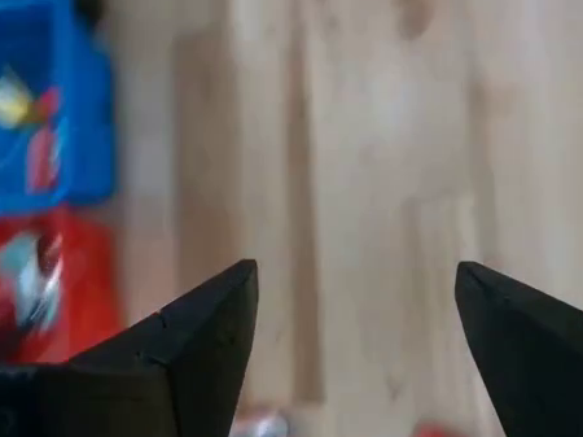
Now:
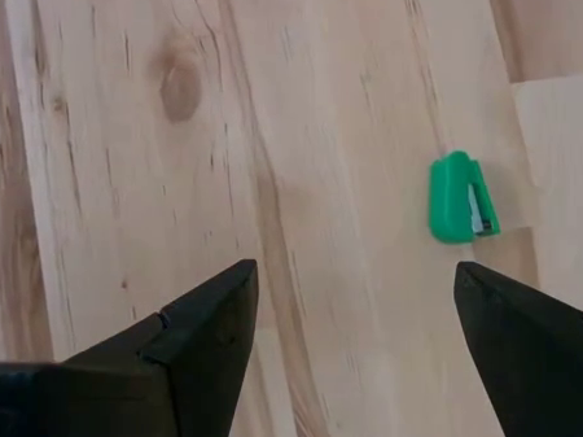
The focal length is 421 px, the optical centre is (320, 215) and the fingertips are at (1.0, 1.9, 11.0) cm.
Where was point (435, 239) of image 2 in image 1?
out of view
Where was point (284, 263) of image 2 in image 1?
[486, 166]
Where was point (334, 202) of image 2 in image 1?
[533, 108]
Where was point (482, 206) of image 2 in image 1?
out of view
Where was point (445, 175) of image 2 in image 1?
out of view
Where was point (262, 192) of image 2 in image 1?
[473, 101]
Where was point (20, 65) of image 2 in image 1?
out of view
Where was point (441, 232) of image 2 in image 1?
out of view
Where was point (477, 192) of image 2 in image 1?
out of view
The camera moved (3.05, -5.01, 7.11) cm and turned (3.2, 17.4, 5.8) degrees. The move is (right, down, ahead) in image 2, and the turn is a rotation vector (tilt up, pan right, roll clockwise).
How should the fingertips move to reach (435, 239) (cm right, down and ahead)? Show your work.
Same point in image 1: out of view, so can't triangulate
Depth ≈ 19.5 cm
Right of the camera = (x − centre x) × depth ÷ focal length = (435 − 320) × 19.5 ÷ 421 = 5.3 cm
Down from the camera = (y − centre y) × depth ÷ focal length = (239 − 215) × 19.5 ÷ 421 = 1.1 cm
From the fingertips = (right, down, depth) − fingertips = (5.3, 1.1, 19.5) − (1.0, 1.9, 11.0) = (4.3, -0.8, 8.5) cm
Would the fingertips close on that exact spot? no
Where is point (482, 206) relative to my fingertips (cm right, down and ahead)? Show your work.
Same point in image 1: out of view, so can't triangulate
Depth ≈ 18.3 cm
Right of the camera = (x − centre x) × depth ÷ focal length = (482 − 320) × 18.3 ÷ 421 = 7.0 cm
Down from the camera = (y − centre y) × depth ÷ focal length = (206 − 215) × 18.3 ÷ 421 = -0.4 cm
From the fingertips = (right, down, depth) − fingertips = (7.0, -0.4, 18.3) − (1.0, 1.9, 11.0) = (6.0, -2.3, 7.3) cm
Would the fingertips close on that exact spot? no
